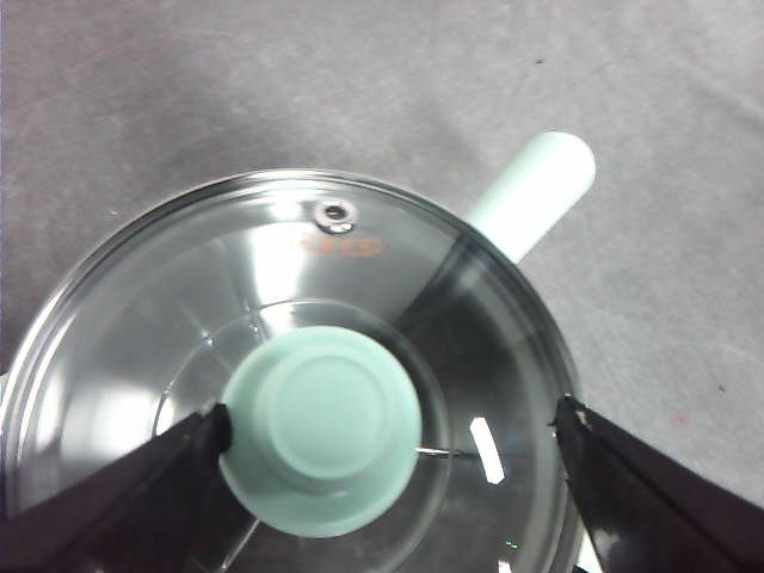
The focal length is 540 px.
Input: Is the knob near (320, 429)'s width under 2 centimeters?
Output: No.
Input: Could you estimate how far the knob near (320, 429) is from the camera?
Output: 4.4 inches.
